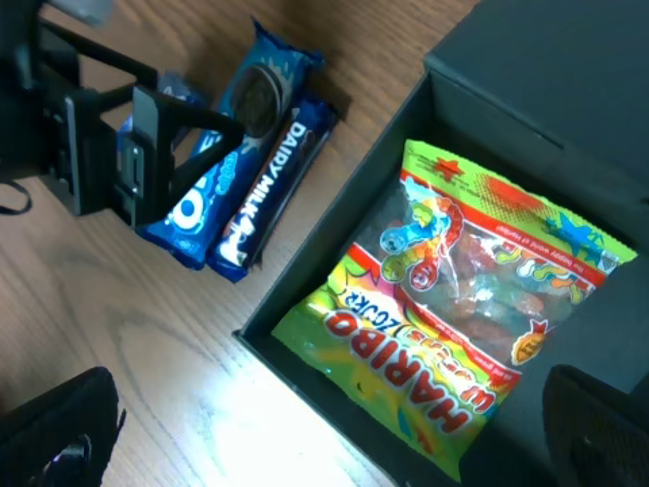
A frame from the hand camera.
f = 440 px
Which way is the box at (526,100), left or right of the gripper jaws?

right

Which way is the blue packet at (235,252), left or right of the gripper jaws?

left

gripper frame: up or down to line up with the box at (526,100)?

up

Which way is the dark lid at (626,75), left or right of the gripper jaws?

right

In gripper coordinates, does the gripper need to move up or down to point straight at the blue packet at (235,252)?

down

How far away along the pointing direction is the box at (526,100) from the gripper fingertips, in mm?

about 148 millimetres

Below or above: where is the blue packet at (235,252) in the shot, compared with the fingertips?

above

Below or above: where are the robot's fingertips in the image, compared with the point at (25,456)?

above

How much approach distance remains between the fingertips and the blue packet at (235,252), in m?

about 0.208 metres

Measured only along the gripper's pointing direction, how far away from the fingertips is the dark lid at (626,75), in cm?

about 15.9 centimetres

